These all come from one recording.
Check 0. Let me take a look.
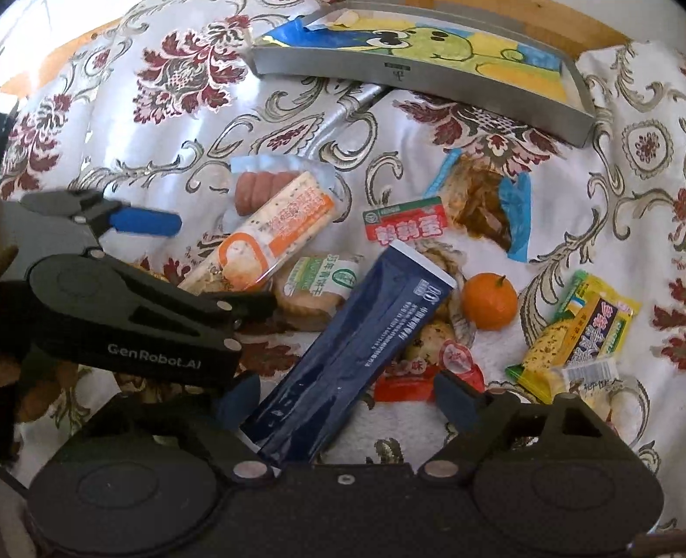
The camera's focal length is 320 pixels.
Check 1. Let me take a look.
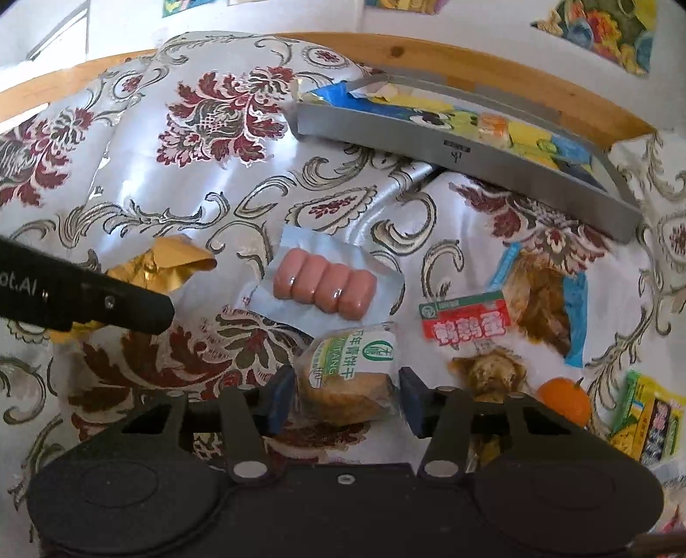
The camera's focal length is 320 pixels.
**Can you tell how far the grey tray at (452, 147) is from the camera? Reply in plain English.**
Maybe 254 millimetres.

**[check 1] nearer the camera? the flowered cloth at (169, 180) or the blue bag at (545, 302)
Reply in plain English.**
That's the blue bag.

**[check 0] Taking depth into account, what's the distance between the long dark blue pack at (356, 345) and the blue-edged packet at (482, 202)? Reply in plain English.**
They're about 146 millimetres apart.

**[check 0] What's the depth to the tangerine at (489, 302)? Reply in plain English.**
Close to 175 millimetres.

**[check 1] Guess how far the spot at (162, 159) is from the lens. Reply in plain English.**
It's 268 millimetres away.

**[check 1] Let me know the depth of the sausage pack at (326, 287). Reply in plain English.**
Roughly 200 millimetres from the viewpoint.

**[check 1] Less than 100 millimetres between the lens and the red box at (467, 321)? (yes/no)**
No.

